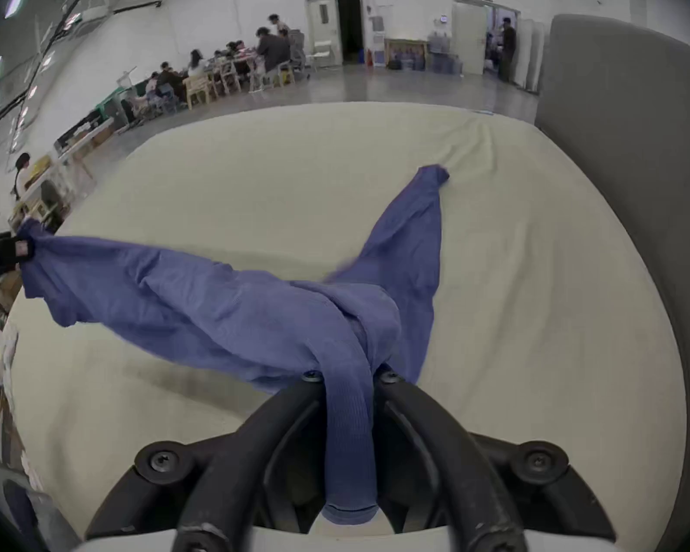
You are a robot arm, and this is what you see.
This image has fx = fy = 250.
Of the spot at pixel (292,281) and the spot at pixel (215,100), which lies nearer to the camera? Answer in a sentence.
Measured from the camera, the closer of the spot at pixel (292,281) and the spot at pixel (215,100) is the spot at pixel (292,281).
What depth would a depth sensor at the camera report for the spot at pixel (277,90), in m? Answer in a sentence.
By my estimate, the spot at pixel (277,90) is 3.40 meters from the camera.
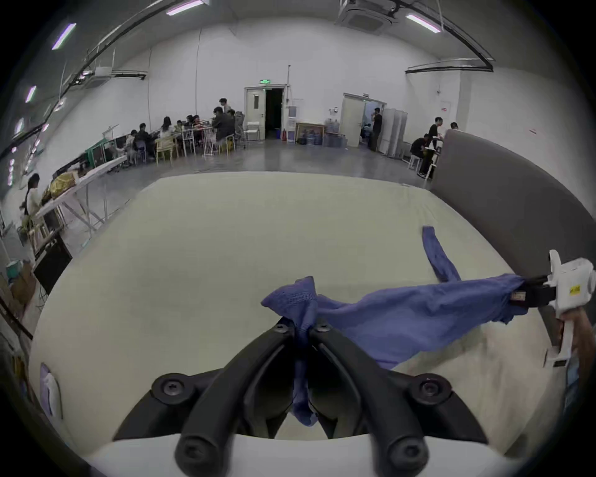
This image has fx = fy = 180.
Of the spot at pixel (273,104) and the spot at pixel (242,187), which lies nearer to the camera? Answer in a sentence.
Measured from the camera, the closer of the spot at pixel (273,104) and the spot at pixel (242,187) is the spot at pixel (242,187).
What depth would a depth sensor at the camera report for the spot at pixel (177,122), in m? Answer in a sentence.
By my estimate, the spot at pixel (177,122) is 4.32 meters from the camera.
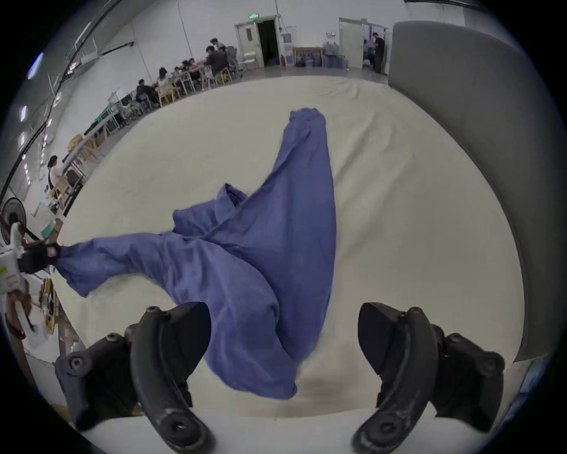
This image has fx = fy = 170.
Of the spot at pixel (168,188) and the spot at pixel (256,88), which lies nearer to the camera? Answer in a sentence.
Measured from the camera, the closer of the spot at pixel (168,188) and the spot at pixel (256,88) is the spot at pixel (168,188).
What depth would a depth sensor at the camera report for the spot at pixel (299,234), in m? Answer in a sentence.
By my estimate, the spot at pixel (299,234) is 0.22 meters from the camera.
